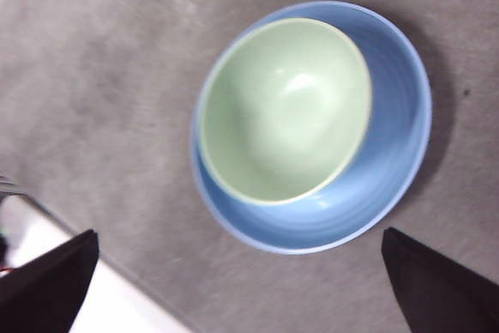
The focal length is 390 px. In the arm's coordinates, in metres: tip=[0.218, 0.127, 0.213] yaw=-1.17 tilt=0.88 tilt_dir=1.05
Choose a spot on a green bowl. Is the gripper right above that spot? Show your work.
Green bowl: pixel (285, 108)
Spot straight below the gripper: (398, 256)
Error right in the picture ~ -0.075 m
Error up in the picture ~ 0.121 m
Picture right, in the arm's axes = (cos(yaw), sin(yaw)) = (cos(-1.17), sin(-1.17)) = (0.390, -0.921)
Picture up, in the arm's axes = (-sin(yaw), cos(yaw)) = (0.921, 0.390)
Move = error right * picture right + error up * picture up = -0.075 * (0.390, -0.921) + 0.121 * (0.921, 0.390) = (0.082, 0.116) m
New position = tip + move = (0.218, 0.127) + (0.082, 0.116) = (0.300, 0.243) m
Distance to move = sqrt(0.082**2 + 0.116**2) = 0.142 m
Lined up (within 0.02 m)? 0.142 >= 0.02, so no
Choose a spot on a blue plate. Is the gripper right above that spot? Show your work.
Blue plate: pixel (321, 221)
Spot straight below the gripper: (398, 256)
Error right in the picture ~ -0.050 m
Error up in the picture ~ 0.025 m
Picture right, in the arm's axes = (cos(yaw), sin(yaw)) = (cos(-1.17), sin(-1.17)) = (0.390, -0.921)
Picture up, in the arm's axes = (-sin(yaw), cos(yaw)) = (0.921, 0.390)
Move = error right * picture right + error up * picture up = -0.050 * (0.390, -0.921) + 0.025 * (0.921, 0.390) = (0.004, 0.056) m
New position = tip + move = (0.218, 0.127) + (0.004, 0.056) = (0.222, 0.183) m
Distance to move = sqrt(0.004**2 + 0.056**2) = 0.056 m
Lined up (within 0.02 m)? 0.056 >= 0.02, so no
